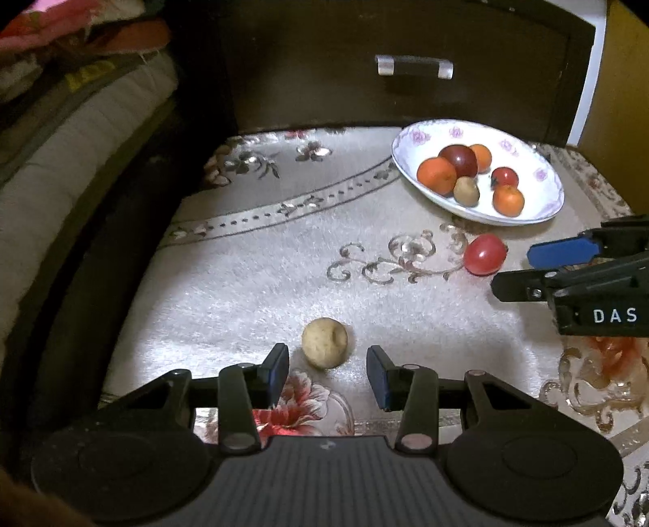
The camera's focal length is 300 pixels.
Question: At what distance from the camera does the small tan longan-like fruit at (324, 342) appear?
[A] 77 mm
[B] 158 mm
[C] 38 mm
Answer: [B] 158 mm

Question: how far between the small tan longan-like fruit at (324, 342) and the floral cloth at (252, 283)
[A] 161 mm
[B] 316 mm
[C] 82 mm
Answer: [C] 82 mm

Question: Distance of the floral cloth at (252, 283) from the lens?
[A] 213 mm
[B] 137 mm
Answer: [A] 213 mm

